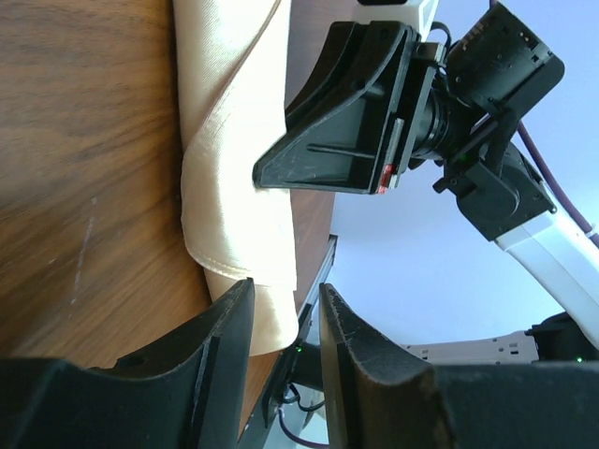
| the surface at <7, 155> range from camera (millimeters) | 98 |
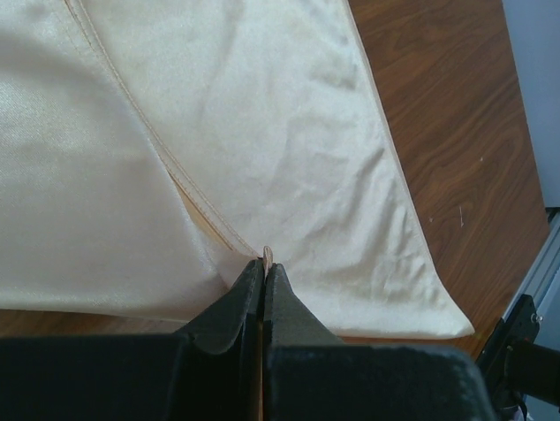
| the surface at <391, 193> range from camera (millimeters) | 313 |
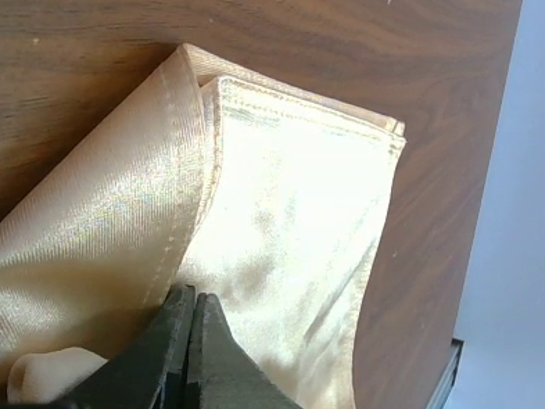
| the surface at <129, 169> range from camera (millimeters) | 107 |
